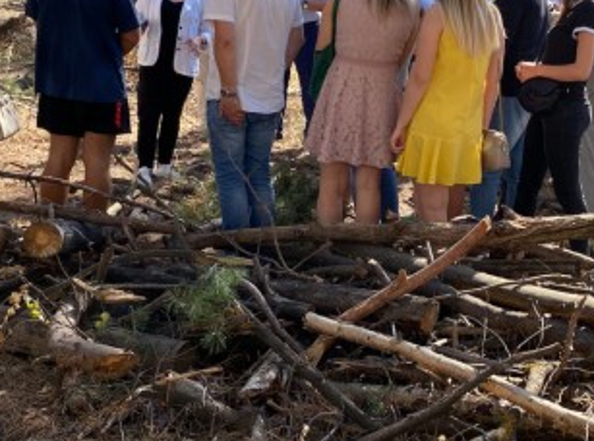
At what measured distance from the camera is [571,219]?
14.0ft

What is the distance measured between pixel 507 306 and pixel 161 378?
1.49m

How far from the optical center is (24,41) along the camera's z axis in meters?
12.9

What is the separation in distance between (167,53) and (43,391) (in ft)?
13.1

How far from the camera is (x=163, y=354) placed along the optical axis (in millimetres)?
3866

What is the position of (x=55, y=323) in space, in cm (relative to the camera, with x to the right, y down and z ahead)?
(-96, 41, 396)

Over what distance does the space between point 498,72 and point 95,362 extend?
262 centimetres

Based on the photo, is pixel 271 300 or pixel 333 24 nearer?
pixel 271 300

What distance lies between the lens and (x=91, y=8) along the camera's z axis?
18.2ft

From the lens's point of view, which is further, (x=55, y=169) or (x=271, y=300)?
(x=55, y=169)

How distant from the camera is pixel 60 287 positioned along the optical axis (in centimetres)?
435

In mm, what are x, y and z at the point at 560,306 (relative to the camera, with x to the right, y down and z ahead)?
(1095, 358, 3947)

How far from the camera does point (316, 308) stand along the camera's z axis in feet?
13.5

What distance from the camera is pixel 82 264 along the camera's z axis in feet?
15.4

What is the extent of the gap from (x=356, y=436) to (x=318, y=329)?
0.51 m

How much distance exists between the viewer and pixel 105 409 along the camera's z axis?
12.0 ft

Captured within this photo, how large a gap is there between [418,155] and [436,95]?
0.32 metres

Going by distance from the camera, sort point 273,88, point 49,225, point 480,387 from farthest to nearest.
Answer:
point 273,88 → point 49,225 → point 480,387

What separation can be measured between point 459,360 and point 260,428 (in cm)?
80

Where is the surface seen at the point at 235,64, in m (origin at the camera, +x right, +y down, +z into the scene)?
(-0.33, -0.84, 5.22)

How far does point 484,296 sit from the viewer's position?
13.5ft

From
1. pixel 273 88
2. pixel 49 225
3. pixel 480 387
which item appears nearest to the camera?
pixel 480 387

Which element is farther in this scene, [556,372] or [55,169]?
[55,169]
